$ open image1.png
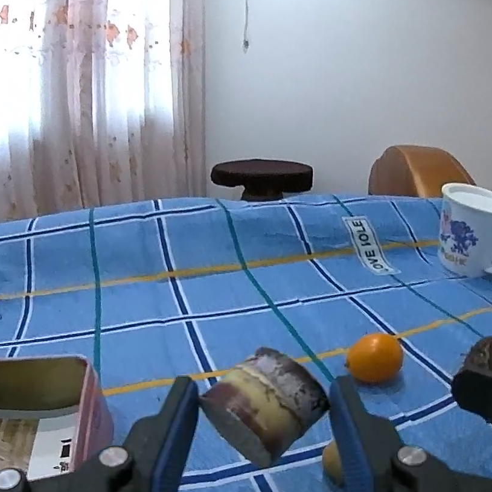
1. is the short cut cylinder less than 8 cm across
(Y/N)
Y.
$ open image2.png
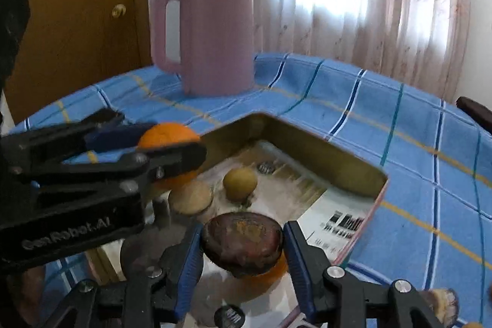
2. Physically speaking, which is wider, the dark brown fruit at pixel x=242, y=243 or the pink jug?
The pink jug.
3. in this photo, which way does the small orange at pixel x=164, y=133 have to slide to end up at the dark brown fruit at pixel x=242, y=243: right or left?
Right.
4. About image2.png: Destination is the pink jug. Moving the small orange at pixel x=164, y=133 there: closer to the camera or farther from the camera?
Farther.
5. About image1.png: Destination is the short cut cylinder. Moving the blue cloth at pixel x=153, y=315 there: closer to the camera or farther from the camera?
Closer.
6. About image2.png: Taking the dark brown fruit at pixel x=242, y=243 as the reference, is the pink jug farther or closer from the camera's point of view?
Farther.
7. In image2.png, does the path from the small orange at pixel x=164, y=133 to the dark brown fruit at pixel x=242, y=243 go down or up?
Down.
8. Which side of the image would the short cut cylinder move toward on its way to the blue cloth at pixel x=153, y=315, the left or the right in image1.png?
Left.
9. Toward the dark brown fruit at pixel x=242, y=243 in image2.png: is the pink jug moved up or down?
Down.
